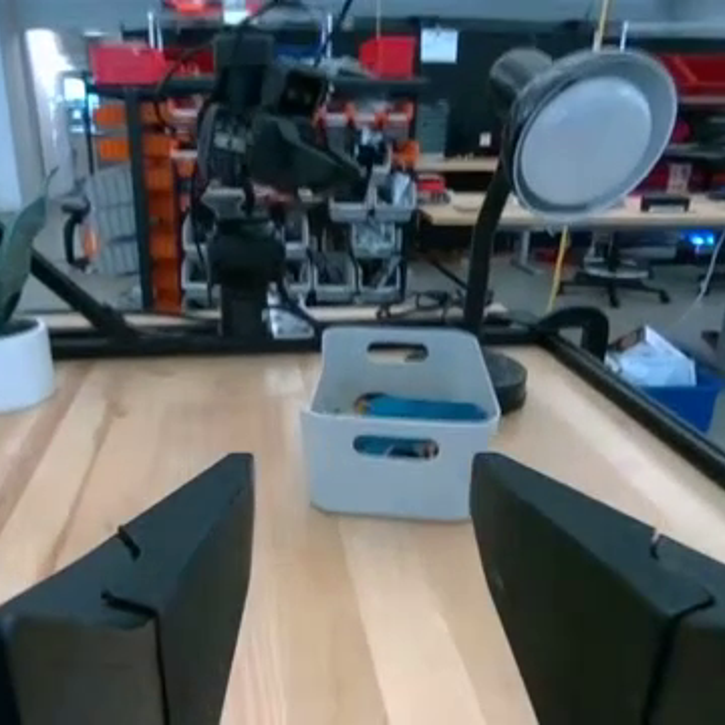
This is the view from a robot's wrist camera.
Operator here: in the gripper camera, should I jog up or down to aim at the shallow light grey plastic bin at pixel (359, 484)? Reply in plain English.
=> Down in the wrist-cam view.
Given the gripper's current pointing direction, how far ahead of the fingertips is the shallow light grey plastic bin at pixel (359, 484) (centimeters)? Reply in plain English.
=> The shallow light grey plastic bin at pixel (359, 484): 30.0 cm.
